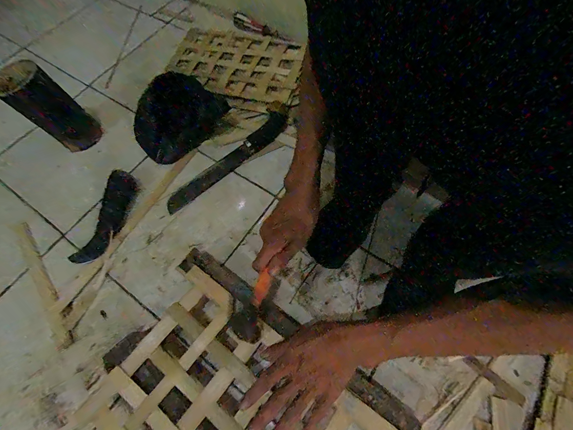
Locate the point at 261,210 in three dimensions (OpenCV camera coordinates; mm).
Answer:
(-50, -9, 534)

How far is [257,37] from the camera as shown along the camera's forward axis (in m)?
0.736

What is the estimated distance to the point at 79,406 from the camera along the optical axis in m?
0.409

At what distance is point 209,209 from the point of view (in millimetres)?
538

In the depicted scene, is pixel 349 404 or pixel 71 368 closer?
pixel 349 404

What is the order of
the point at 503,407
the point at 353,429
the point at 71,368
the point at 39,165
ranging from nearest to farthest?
1. the point at 353,429
2. the point at 503,407
3. the point at 71,368
4. the point at 39,165

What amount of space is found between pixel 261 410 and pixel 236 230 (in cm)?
28.4

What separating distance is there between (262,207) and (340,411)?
345mm

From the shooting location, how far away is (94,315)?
462mm

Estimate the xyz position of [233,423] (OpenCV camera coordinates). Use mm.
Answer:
(-68, 269, 353)

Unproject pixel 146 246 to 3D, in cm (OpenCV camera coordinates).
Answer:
(-26.1, 5.8, 51.0)

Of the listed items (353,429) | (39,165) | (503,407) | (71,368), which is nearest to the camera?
(353,429)

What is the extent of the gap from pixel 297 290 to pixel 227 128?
38.6cm

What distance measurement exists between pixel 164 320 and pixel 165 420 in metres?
0.123

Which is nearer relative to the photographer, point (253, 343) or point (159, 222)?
point (253, 343)

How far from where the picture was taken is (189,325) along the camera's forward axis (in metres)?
0.401

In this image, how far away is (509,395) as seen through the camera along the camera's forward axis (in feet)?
1.264

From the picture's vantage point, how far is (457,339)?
380 millimetres

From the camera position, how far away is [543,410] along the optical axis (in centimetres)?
37.5

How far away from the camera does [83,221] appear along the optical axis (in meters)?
0.530

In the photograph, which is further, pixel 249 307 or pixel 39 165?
pixel 39 165

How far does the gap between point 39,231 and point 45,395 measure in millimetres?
283

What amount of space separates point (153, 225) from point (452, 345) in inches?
20.87
